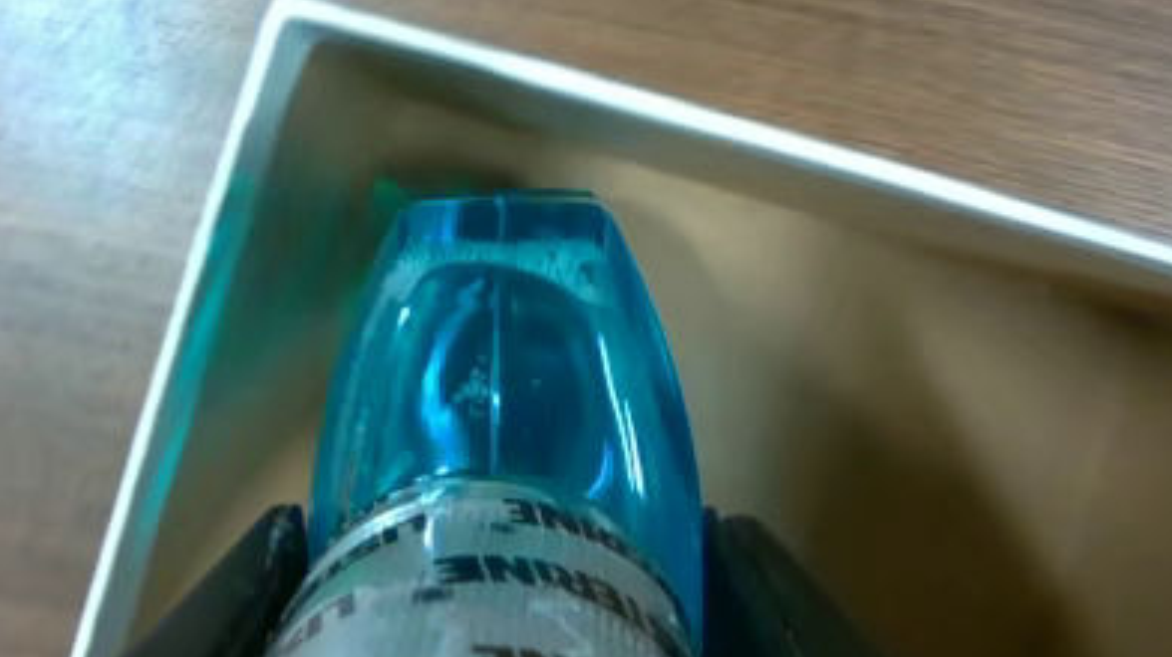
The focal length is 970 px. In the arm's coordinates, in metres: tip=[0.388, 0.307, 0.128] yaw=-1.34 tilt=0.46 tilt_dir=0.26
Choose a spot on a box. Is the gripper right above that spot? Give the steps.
Box: at (1110, 455)
Going straight down, the gripper lands at: (530, 553)
Offset right in the picture ≈ 0.135 m
Offset up in the picture ≈ -0.020 m (measured in the arm's xy plane; from this camera angle, the point appears above the landing spot)
Picture right, in the arm's axes = (cos(yaw), sin(yaw)) = (cos(-1.34), sin(-1.34)) = (0.229, -0.973)
Picture up, in the arm's axes = (-sin(yaw), cos(yaw)) = (0.973, 0.229)
Move = offset right × picture right + offset up × picture up = 0.135 × (0.229, -0.973) + (-0.020) × (0.973, 0.229) = (0.011, -0.136) m
Target = tip + move = (0.388, 0.307) + (0.011, -0.136) = (0.399, 0.171) m
Length of the move = √(0.011² + (-0.136)²) = 0.136 m
Lined up (within 0.02 m)? 0.136 ≥ 0.02, so no
